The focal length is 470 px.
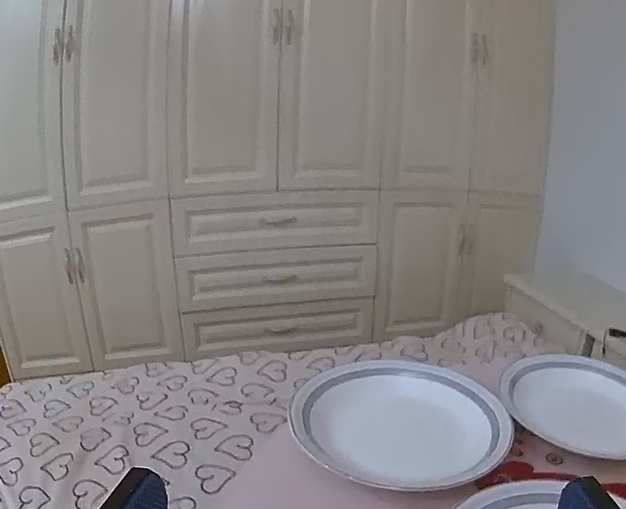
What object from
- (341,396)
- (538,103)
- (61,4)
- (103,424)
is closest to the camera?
(341,396)

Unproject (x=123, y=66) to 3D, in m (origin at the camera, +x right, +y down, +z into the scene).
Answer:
(-0.694, -0.705, 1.583)

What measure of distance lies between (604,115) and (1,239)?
237.6 cm

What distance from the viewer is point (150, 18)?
155.7cm

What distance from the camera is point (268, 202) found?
5.921 ft

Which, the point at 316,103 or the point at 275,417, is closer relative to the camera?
the point at 275,417

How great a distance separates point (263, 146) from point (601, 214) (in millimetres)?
1322

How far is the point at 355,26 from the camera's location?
1684 millimetres

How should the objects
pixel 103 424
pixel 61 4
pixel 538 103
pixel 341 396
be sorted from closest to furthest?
1. pixel 341 396
2. pixel 103 424
3. pixel 61 4
4. pixel 538 103

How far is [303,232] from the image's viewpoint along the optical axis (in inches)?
73.11

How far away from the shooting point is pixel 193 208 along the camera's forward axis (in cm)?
175.6

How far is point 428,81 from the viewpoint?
1790 mm

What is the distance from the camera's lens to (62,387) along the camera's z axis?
4.263 feet

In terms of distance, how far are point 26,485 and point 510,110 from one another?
2116 millimetres

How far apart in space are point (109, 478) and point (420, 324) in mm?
1483

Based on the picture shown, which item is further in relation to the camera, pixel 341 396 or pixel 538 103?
pixel 538 103

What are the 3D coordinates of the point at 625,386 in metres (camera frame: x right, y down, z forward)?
(0.361, 0.142, 0.463)

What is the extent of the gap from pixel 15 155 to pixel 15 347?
769mm

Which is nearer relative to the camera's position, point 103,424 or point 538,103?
point 103,424

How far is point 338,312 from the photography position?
1971 millimetres

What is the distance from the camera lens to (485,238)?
2021mm

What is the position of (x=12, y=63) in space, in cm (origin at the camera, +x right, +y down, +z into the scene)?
(-115.2, -77.8, 149.0)

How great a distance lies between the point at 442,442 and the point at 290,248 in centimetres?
149.0
